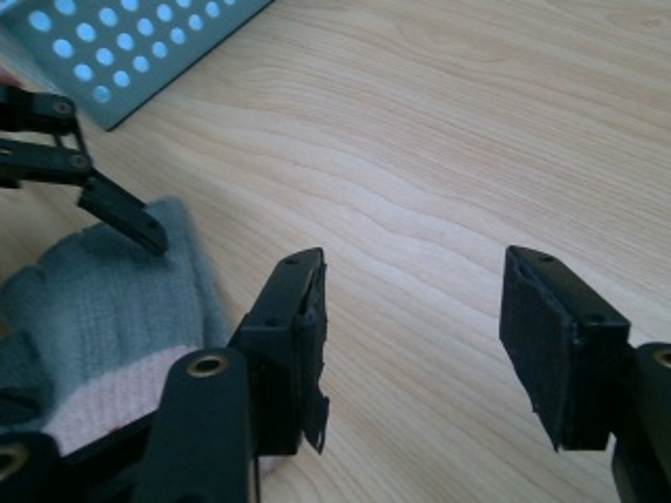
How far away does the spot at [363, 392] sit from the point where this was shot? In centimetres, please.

17.6 cm, roughly.

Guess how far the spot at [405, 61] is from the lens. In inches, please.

I'd estimate 10.6 in.

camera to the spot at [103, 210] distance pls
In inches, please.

Depth: 7.7 in.

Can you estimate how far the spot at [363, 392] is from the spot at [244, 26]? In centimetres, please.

Best guess: 27.4 cm.

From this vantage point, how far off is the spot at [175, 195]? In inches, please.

Looks like 10.0 in.

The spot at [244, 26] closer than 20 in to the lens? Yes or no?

Yes

